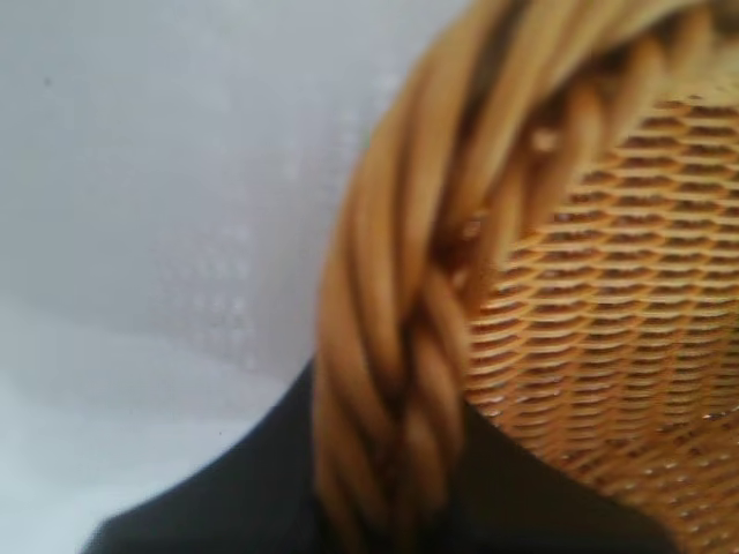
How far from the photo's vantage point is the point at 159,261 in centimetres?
15.6

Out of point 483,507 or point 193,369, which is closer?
point 483,507

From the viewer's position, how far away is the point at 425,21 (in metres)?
0.149

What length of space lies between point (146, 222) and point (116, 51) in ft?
0.134

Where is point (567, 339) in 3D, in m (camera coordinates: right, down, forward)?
(0.054, 0.022, 0.171)

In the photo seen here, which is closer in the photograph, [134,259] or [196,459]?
[134,259]

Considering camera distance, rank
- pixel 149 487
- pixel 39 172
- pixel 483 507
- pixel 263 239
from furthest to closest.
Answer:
pixel 149 487 → pixel 263 239 → pixel 39 172 → pixel 483 507

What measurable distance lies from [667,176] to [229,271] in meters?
0.119

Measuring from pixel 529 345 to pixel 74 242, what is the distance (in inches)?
4.82

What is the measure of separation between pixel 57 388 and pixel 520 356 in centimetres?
12.8

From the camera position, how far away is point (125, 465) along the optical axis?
180 millimetres

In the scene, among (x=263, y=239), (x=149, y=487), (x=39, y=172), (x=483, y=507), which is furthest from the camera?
(x=149, y=487)

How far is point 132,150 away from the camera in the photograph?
0.143m

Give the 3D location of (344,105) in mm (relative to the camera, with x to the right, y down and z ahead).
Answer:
(-8, -40, 153)

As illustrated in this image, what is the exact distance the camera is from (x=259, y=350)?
0.579ft

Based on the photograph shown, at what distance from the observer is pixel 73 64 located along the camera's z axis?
131mm

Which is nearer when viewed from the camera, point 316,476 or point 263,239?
point 316,476

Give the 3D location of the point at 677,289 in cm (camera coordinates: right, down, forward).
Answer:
(8.7, 0.8, 17.3)

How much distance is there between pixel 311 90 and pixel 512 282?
2.81 inches

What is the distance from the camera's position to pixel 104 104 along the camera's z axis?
136mm

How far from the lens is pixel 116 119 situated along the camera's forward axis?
0.455 ft

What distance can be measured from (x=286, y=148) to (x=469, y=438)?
0.315 ft

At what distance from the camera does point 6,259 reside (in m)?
0.145
